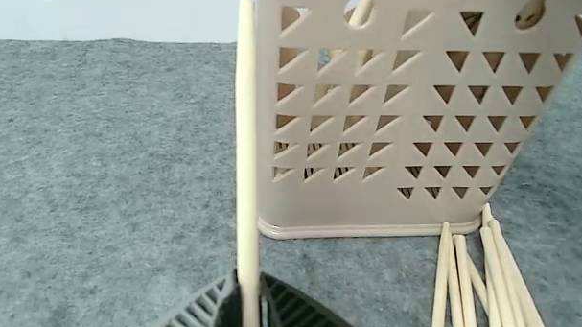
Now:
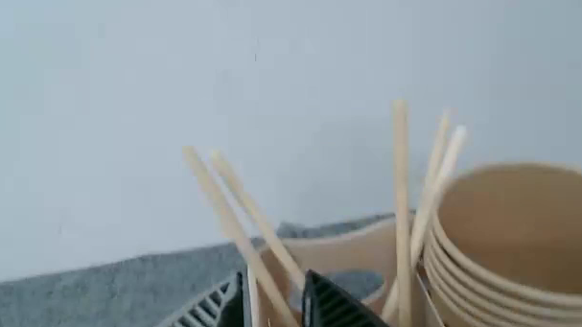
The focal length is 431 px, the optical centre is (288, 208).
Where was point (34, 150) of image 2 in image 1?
out of view
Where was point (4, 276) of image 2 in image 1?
out of view
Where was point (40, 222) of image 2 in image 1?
out of view
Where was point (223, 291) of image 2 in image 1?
on the gripper
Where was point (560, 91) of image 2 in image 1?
out of view
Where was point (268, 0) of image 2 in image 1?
out of view
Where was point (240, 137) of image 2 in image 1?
out of view
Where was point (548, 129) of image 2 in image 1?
out of view
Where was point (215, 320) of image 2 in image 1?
on the gripper
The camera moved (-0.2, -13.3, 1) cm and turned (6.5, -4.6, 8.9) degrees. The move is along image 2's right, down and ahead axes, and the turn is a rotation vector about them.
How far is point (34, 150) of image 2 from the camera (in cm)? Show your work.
In image 1: out of view, so can't triangulate
Estimated depth ≈ 32.8 cm
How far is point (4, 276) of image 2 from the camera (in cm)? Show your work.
In image 1: out of view, so can't triangulate
Estimated depth ≈ 41.4 cm
